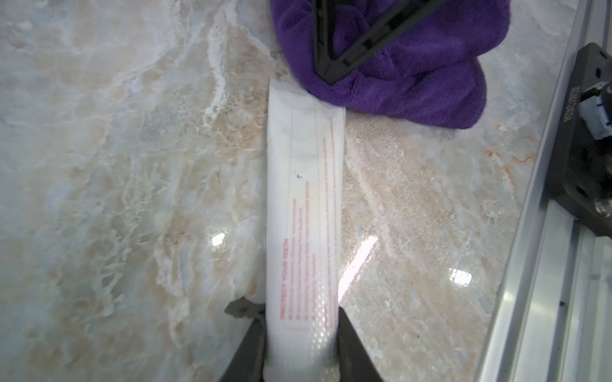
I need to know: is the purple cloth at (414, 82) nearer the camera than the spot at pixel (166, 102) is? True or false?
false
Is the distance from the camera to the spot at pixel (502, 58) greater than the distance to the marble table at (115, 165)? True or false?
true
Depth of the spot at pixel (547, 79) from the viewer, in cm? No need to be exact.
20 cm
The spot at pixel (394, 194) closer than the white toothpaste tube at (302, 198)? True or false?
false
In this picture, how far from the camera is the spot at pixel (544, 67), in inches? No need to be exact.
8 in
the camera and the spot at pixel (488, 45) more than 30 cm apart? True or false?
false
